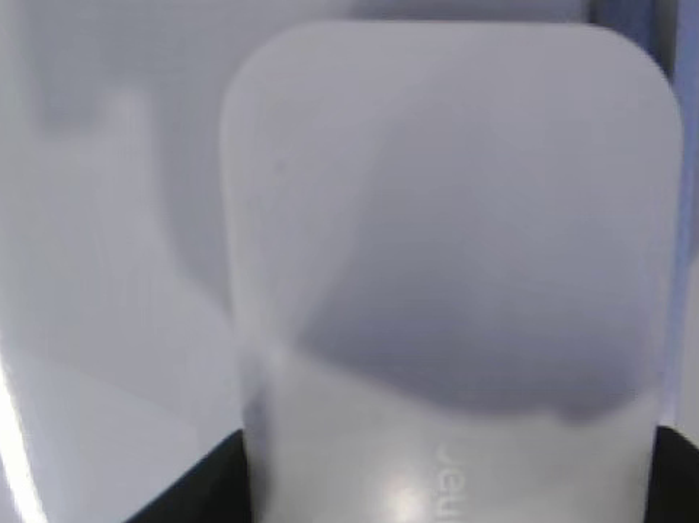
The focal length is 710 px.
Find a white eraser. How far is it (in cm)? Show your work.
Location: (449, 291)
Edge pixels: (241, 358), (661, 358)
Span in pixels = 661 - 241 = 420 px
Real span ≈ 5.9 cm
Distance from the camera = focal length × real span / span in pixels = 710 × 5.9 / 420 = 10.0 cm
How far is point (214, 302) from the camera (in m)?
0.13
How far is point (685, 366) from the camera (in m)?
0.15
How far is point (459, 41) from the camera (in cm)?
8.8
